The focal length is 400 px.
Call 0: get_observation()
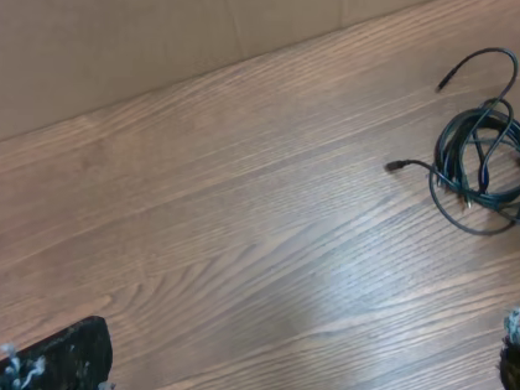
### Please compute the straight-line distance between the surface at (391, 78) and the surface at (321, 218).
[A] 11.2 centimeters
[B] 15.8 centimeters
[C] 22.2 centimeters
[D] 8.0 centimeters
C

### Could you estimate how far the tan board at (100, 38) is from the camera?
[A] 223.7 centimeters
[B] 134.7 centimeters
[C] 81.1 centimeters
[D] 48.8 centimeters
D

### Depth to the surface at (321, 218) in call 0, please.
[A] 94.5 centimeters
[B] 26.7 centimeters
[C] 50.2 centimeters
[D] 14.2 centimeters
C

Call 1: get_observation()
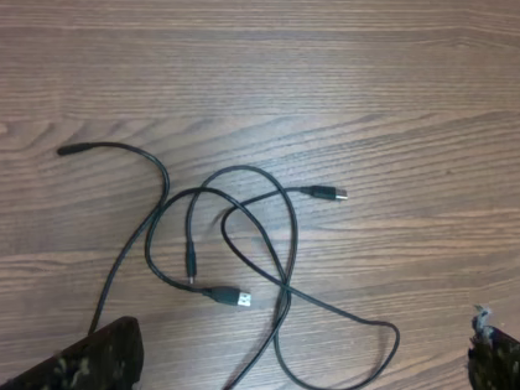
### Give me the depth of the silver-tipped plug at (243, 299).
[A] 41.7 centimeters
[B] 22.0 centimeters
A

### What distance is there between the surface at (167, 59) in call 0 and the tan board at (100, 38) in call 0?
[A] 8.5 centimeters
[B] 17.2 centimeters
A

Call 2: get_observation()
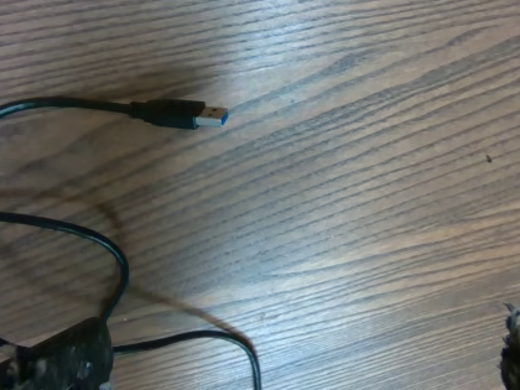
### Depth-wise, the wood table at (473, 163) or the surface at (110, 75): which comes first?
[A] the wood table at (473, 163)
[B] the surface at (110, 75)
B

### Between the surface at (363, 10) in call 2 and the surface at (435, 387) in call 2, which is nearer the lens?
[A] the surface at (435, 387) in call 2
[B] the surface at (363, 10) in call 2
B

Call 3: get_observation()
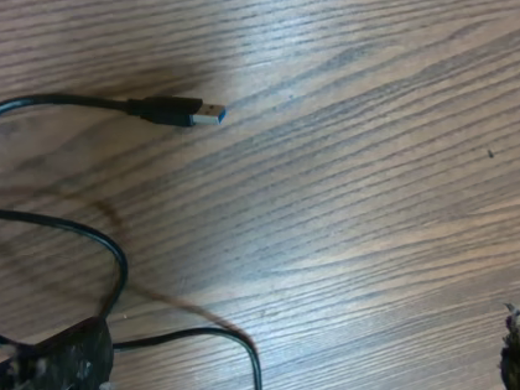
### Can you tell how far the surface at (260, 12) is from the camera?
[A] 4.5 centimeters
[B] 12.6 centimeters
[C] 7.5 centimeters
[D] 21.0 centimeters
D

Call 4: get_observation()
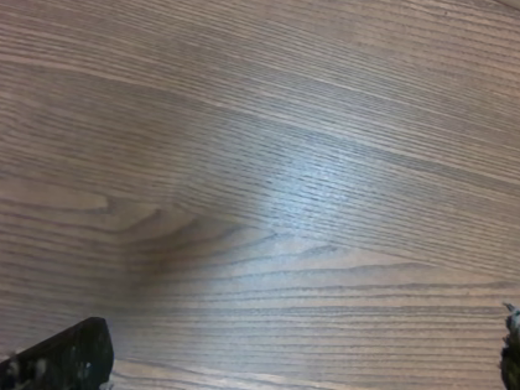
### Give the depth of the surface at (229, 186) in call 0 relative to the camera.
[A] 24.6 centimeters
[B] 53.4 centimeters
B

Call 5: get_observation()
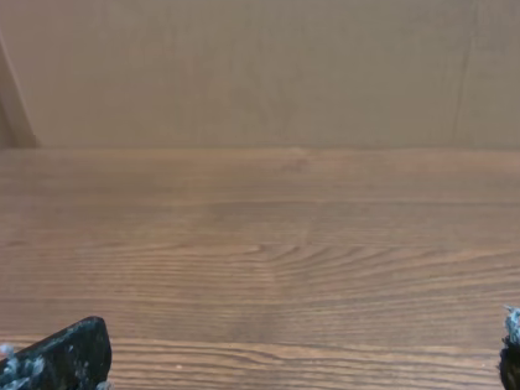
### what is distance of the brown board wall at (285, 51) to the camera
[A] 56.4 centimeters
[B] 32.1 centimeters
A

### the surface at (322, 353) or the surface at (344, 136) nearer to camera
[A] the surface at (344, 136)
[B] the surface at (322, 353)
B

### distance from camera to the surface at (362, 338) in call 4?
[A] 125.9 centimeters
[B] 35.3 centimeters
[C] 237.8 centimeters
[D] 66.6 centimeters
B

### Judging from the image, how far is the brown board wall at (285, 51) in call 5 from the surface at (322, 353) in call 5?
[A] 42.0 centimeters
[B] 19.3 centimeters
A

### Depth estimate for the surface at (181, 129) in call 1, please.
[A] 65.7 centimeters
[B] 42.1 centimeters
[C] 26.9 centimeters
B

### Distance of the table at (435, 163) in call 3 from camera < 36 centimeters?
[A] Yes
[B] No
A

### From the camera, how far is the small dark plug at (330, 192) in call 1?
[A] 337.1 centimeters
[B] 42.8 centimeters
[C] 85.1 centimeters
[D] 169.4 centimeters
B

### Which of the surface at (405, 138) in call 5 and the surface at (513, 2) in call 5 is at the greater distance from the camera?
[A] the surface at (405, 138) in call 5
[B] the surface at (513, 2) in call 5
A

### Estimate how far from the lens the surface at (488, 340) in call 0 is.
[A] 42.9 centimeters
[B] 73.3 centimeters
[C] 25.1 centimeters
A

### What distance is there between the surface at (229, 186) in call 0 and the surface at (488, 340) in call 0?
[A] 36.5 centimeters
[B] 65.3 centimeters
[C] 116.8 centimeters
A

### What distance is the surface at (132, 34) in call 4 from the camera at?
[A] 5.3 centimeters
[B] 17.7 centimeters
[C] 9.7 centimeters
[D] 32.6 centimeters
D

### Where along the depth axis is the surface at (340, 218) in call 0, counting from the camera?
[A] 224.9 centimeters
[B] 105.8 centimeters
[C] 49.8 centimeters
C

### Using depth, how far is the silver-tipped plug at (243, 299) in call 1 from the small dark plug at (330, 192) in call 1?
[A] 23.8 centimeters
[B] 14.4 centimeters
B

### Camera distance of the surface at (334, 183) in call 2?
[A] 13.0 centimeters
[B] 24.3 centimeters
B

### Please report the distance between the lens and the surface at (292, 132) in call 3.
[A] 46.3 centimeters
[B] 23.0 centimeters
B

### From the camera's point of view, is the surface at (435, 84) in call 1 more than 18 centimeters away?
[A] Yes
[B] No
A

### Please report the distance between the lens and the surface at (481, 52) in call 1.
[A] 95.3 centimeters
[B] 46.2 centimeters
B

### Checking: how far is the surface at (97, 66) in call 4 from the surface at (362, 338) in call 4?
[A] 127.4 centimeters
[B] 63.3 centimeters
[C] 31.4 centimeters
C

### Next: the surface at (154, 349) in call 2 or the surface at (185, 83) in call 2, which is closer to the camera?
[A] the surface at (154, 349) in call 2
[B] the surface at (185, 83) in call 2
B

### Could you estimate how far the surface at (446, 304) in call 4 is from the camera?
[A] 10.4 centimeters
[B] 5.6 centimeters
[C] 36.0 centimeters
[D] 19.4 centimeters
C

